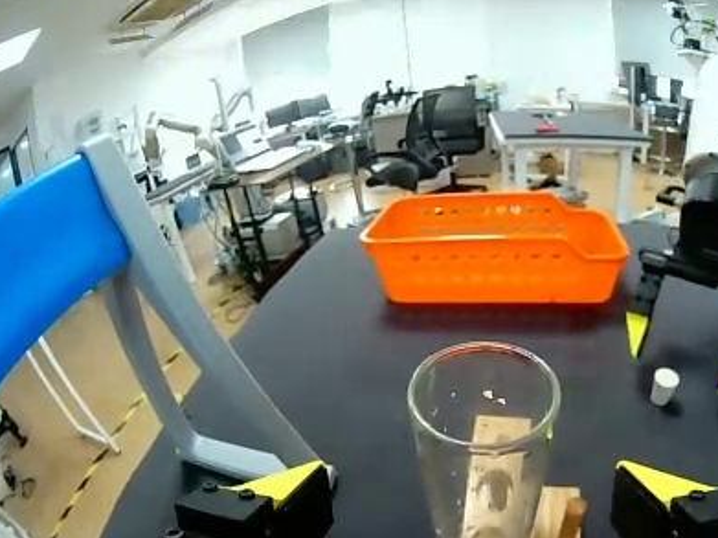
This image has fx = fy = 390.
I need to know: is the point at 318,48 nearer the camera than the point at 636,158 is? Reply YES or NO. NO
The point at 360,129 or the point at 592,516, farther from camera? The point at 360,129, it's more distant.
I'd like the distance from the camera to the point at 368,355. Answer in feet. That's 1.3 ft.
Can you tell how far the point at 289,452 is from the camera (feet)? About 0.8 ft from the camera.
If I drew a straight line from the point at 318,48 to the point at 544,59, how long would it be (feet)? About 10.2 ft.
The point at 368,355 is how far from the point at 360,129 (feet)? About 7.5 ft apart.
